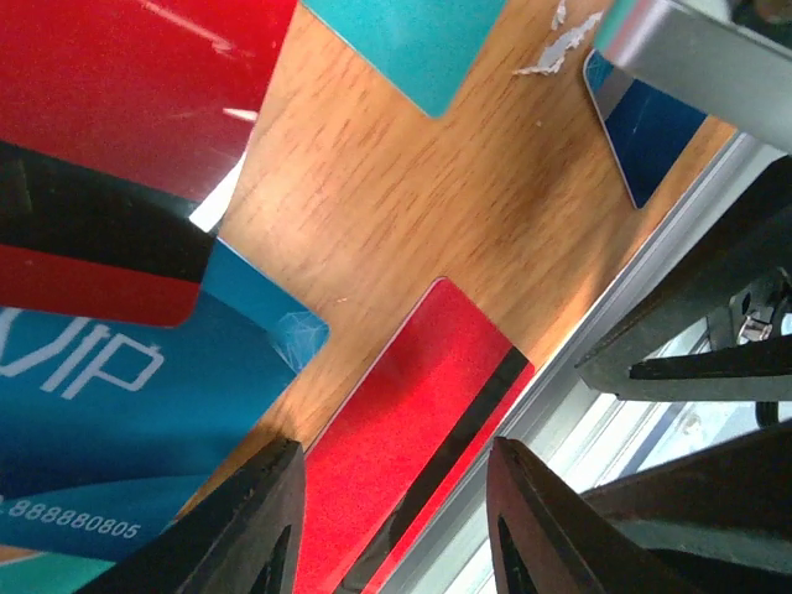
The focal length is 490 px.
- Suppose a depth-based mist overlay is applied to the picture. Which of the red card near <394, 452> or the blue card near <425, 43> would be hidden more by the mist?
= the red card
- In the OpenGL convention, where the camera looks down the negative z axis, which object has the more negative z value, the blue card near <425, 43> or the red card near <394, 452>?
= the red card
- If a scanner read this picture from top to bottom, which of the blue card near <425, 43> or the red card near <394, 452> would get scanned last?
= the red card
